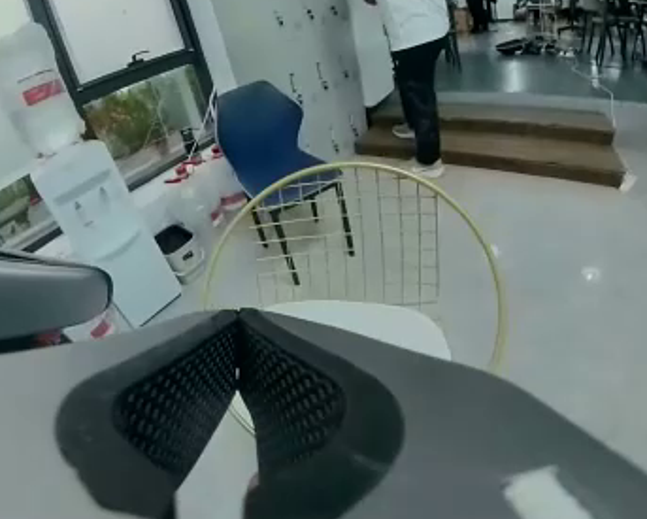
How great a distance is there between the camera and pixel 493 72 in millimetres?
2276

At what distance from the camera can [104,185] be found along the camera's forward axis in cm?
82.0

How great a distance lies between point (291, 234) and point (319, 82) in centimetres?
94.9

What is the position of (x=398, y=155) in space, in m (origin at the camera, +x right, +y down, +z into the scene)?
(0.559, -0.703, 1.977)

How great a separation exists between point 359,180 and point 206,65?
1.301m

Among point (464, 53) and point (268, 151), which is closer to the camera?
point (268, 151)

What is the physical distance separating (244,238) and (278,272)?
0.360 metres

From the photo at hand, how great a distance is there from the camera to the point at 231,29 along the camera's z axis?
3.960 ft

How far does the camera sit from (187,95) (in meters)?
1.570

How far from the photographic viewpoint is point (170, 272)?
1.213 meters

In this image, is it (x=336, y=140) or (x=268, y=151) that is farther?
(x=336, y=140)

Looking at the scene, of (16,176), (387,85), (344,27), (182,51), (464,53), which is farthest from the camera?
(464,53)

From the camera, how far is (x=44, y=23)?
62.7 cm

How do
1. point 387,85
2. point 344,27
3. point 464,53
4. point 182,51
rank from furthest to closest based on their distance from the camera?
point 464,53 > point 387,85 > point 344,27 > point 182,51

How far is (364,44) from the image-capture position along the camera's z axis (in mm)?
1795

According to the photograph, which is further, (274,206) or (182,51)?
(182,51)

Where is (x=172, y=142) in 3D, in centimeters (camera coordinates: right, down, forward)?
(-100.8, -76.5, 163.1)

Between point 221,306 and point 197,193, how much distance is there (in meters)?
0.577

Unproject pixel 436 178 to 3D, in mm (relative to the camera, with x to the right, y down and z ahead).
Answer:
(715, -465, 1747)

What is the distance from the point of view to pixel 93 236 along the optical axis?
85.7 cm

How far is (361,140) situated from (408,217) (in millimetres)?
866

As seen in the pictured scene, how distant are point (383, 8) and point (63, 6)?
1732 millimetres

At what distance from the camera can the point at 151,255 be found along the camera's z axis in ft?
3.603
